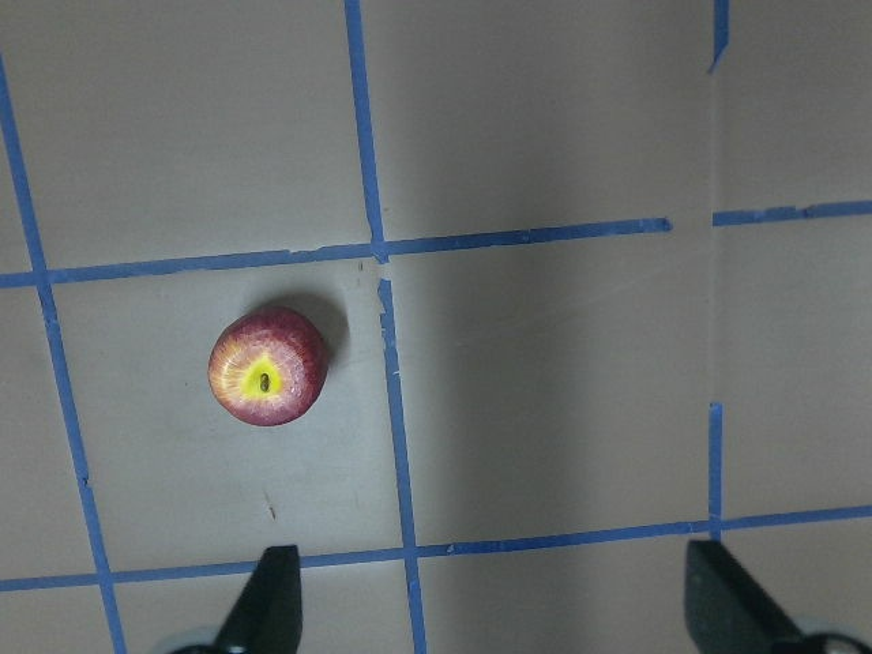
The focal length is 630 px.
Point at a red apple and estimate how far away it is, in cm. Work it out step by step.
Location: (267, 361)
Endpoints: (226, 409), (311, 324)
Span in the image = sqrt((311 - 226)^2 + (409 - 324)^2) = 120 px
True span: about 7.6 cm
Depth = focal length * true span / span in the image = 630 * 7.6 / 120 = 39.9 cm
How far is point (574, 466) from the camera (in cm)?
48.3
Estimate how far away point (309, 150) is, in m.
0.43
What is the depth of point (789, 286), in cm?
45.5
